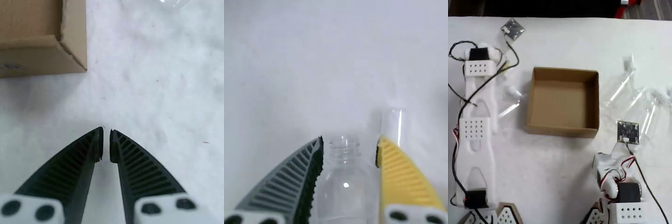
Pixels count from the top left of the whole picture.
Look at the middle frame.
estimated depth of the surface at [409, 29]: 14 centimeters
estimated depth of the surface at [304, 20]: 18 centimeters
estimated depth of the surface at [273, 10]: 20 centimeters
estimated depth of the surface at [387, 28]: 15 centimeters
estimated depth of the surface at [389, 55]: 15 centimeters
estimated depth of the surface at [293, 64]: 19 centimeters
